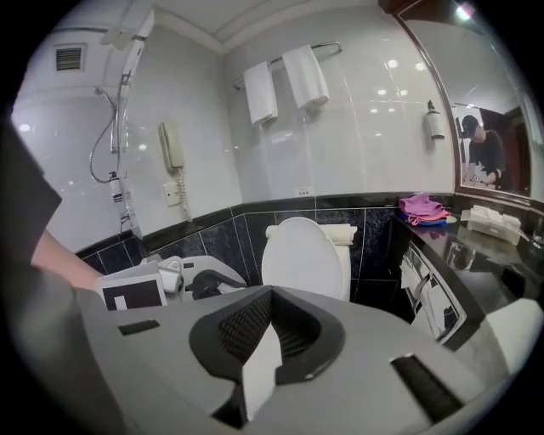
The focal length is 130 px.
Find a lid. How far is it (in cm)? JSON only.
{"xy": [301, 258], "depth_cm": 48.5}
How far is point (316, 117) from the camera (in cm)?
46.6
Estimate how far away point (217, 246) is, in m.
0.639
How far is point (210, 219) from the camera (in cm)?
60.3
